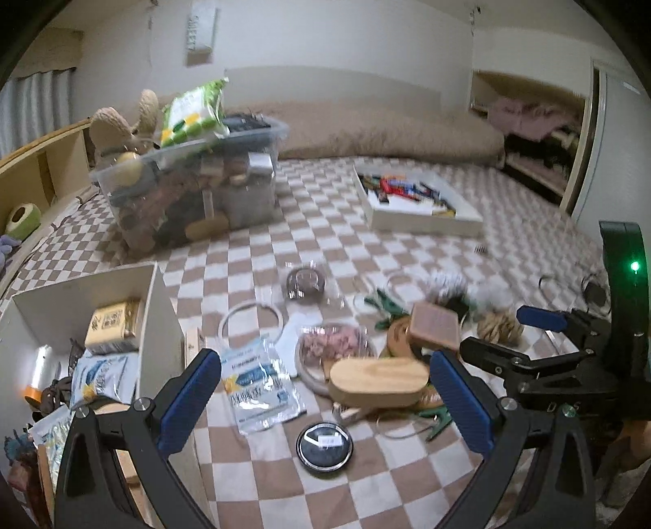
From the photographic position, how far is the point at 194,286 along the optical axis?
0.343m

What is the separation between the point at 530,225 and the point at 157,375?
94.0cm

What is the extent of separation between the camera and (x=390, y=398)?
196 millimetres

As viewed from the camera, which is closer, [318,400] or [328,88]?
[318,400]

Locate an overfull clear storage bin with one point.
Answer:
(195,191)

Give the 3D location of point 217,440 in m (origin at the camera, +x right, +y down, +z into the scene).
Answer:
(-0.099, 0.151, 0.183)

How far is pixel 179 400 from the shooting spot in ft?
0.225

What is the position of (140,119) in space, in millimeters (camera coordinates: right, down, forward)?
(-307, -269, 268)

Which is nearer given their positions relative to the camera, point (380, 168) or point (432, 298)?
point (432, 298)

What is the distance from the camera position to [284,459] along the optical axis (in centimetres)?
17.7

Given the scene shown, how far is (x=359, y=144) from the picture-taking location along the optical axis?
2.766ft

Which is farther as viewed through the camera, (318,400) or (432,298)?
(432,298)

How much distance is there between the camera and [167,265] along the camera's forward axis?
0.384 metres

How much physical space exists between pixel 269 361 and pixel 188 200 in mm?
327

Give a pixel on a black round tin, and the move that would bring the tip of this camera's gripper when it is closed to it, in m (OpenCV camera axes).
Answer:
(324, 447), offset (0.002, 0.106, 0.046)

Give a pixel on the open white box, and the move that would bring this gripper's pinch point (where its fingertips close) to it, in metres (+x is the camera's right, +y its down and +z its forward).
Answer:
(161, 326), offset (-0.143, 0.007, 0.055)

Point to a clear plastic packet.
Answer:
[261,387]

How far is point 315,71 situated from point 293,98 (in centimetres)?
18.1

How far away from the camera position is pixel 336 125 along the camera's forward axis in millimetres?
818

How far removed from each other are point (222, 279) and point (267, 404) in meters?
0.212

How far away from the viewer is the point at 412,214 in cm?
46.0
